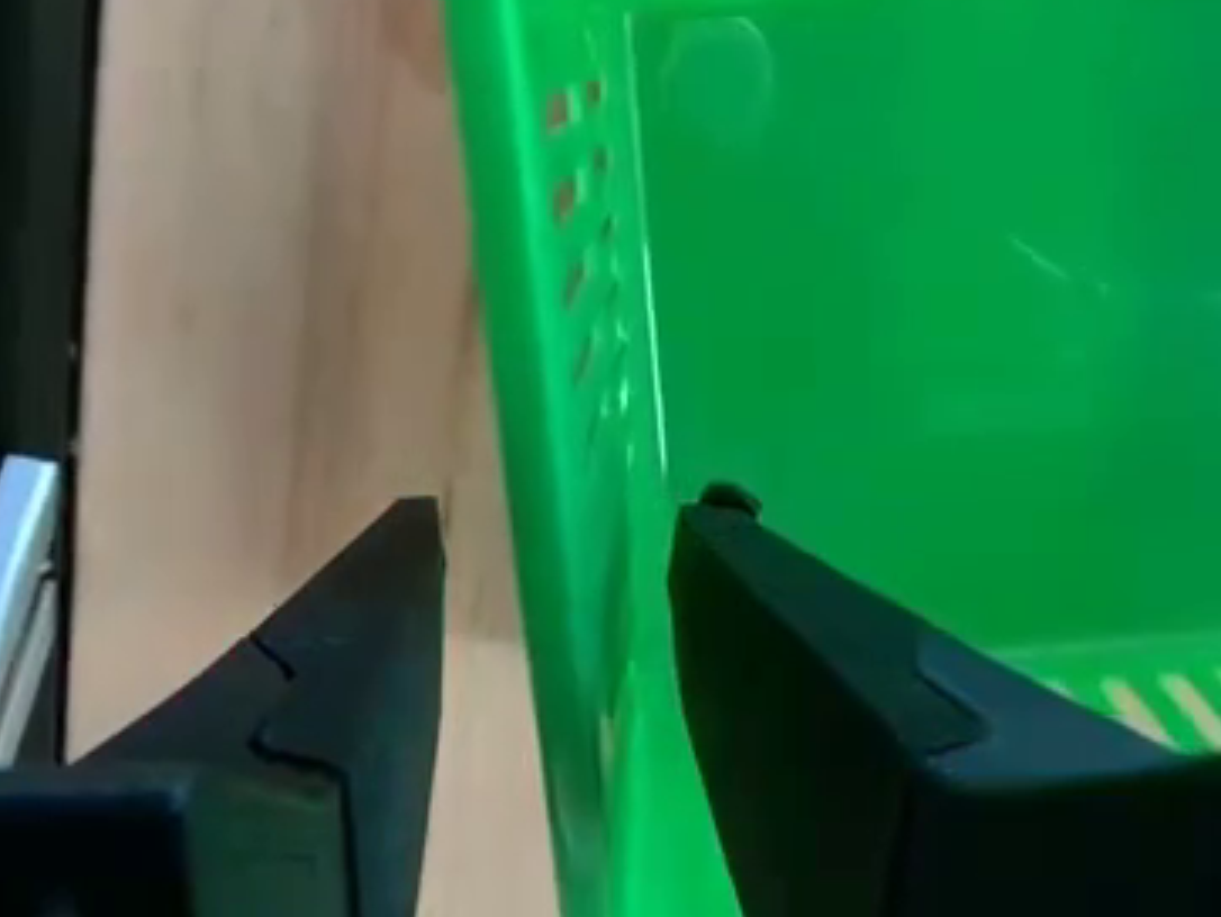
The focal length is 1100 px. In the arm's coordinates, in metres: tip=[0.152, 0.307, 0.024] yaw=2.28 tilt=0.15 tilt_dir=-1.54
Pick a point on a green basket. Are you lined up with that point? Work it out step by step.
Green basket: pixel (989, 45)
Spot straight below the gripper: (560, 541)
Gap right in the picture ≈ 0.047 m
Gap up in the picture ≈ 0.048 m
Picture right, in the arm's axes = (cos(yaw), sin(yaw)) = (cos(2.28), sin(2.28)) = (-0.651, 0.759)
Picture up, in the arm's axes = (-sin(yaw), cos(yaw)) = (-0.759, -0.651)
Move = gap right · picture right + gap up · picture up = 0.047 · (-0.651, 0.759) + 0.048 · (-0.759, -0.651) = (-0.067, 0.004) m
New position = tip + move = (0.152, 0.307) + (-0.067, 0.004) = (0.085, 0.311) m
Distance to move = √((-0.067)² + 0.004²) = 0.067 m
Lined up (within 0.02 m)? 0.067 ≥ 0.02, so no
